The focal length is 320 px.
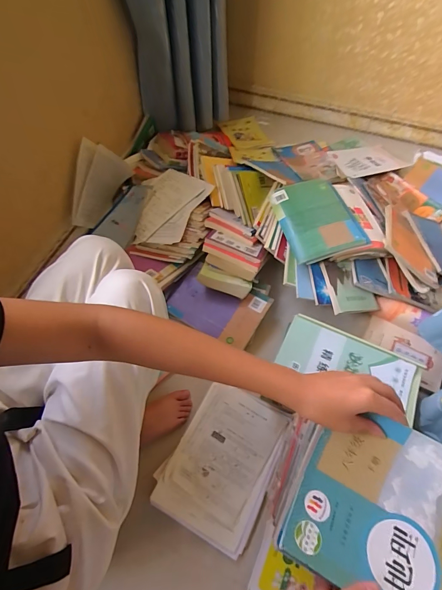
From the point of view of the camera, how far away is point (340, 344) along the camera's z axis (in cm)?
75.1

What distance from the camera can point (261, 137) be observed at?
53.36 inches

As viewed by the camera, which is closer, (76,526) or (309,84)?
(76,526)

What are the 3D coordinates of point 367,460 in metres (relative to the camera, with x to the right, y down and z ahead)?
(0.170, 0.193, 0.369)

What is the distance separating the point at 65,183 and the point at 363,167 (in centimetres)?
103.9

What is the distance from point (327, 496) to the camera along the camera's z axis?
1.171 feet

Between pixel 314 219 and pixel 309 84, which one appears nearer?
pixel 314 219

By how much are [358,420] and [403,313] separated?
639 mm

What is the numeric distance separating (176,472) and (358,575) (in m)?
0.469

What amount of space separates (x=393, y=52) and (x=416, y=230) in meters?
0.657

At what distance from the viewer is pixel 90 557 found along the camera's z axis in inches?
15.45

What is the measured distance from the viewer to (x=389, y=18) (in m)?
1.084

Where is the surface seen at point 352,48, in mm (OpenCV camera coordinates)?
(475, -890, 1193)

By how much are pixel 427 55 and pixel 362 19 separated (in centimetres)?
25.3

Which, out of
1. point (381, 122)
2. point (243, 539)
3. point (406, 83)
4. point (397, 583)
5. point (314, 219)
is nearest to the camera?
point (397, 583)

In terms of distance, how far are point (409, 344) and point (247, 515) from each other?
600 mm

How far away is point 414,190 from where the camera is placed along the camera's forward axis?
1153mm

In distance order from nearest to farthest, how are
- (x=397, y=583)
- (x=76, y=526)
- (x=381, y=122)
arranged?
(x=397, y=583) → (x=76, y=526) → (x=381, y=122)

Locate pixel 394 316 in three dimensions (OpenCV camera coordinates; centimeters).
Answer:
(48.3, 6.1, 89.9)

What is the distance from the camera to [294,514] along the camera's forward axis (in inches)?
13.52

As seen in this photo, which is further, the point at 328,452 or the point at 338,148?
the point at 338,148

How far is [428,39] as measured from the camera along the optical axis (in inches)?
42.48

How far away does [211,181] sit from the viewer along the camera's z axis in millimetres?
1078
